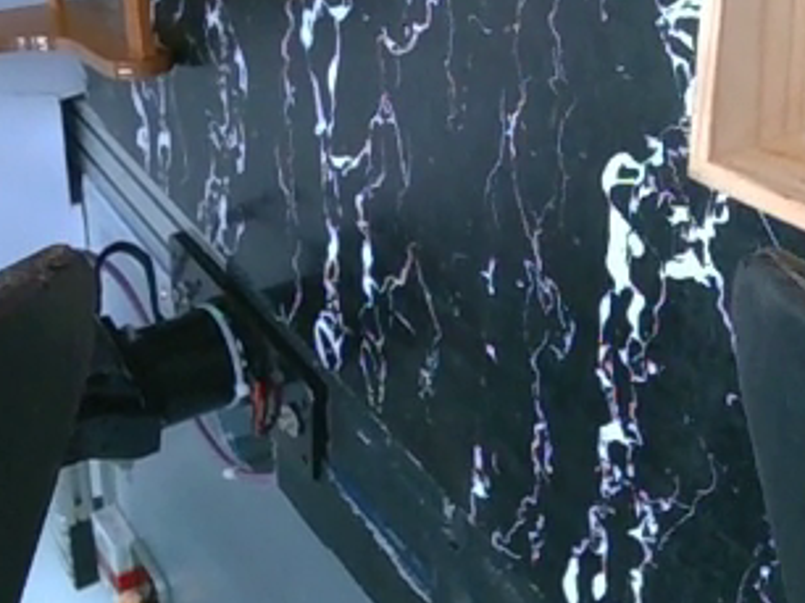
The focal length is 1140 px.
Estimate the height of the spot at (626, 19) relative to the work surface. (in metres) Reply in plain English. Its height is 0.000 metres.
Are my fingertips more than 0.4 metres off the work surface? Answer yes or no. no
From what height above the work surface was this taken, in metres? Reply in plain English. It's 0.248 metres up.
